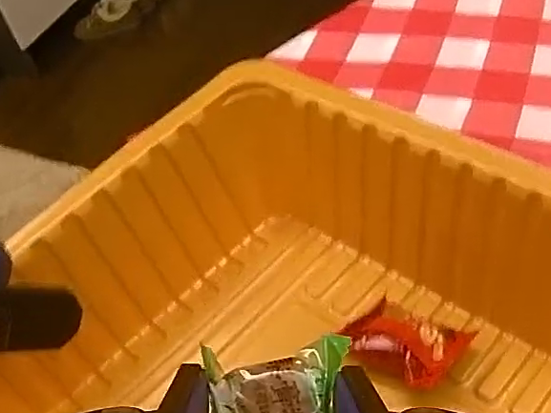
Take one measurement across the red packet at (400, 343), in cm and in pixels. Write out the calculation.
Physical span ≈ 4.2 cm
Edges: (349, 324), (454, 363)
Span in pixels = √((454 - 349)² + (363 - 324)²) = 112 px
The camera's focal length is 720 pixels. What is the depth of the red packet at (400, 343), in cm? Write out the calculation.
Distance = focal length × physical span / span in pixels = 720 × 4.2 / 112 = 27.0 cm
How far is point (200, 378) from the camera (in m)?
0.125
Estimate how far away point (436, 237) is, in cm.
27.0
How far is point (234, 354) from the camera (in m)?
0.290
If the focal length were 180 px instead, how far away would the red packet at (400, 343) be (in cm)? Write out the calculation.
Distance = focal length × physical span / span in pixels = 180 × 4.2 / 112 = 6.8 cm
